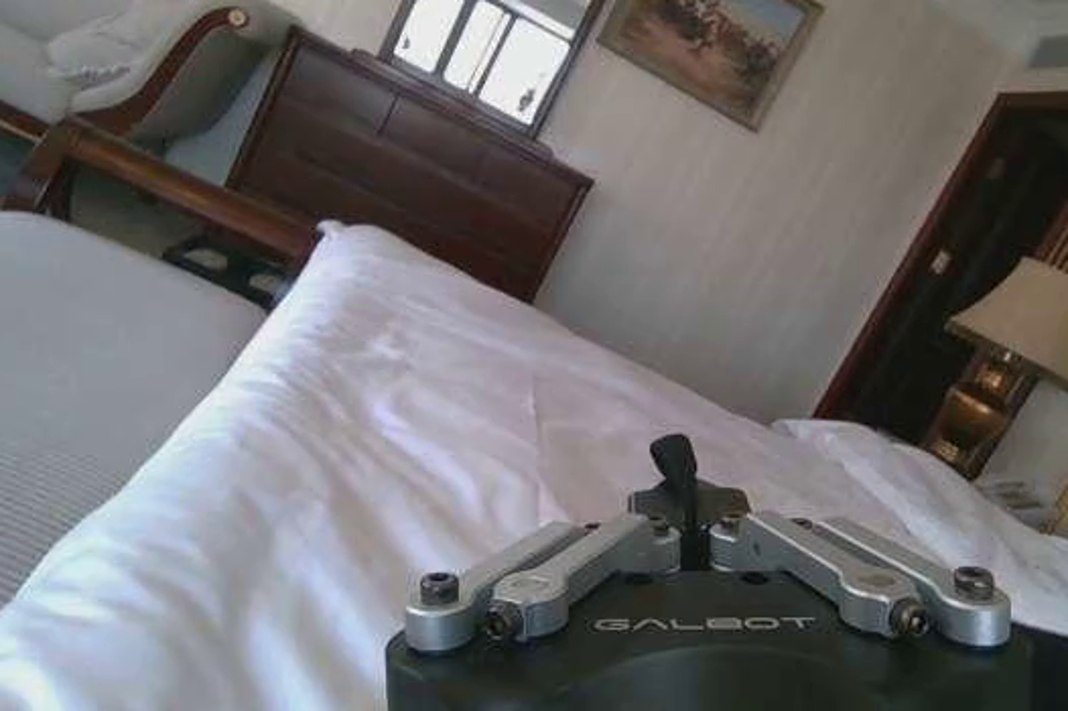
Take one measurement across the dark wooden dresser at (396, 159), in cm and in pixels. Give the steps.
Actual span ≈ 112.9 cm
Edge pixels: (260, 107), (567, 225)
Span in the image = √((567 − 260)² + (225 − 107)²) = 329 px
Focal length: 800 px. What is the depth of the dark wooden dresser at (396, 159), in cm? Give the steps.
Distance from the camera = focal length × actual span / span in the image = 800 × 112.9 / 329 = 274.5 cm
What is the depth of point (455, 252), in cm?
296.0
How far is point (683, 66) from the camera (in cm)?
340.1
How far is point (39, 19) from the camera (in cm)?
277.8
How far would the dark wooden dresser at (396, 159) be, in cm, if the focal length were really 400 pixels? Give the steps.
Distance from the camera = focal length × actual span / span in the image = 400 × 112.9 / 329 = 137.3 cm
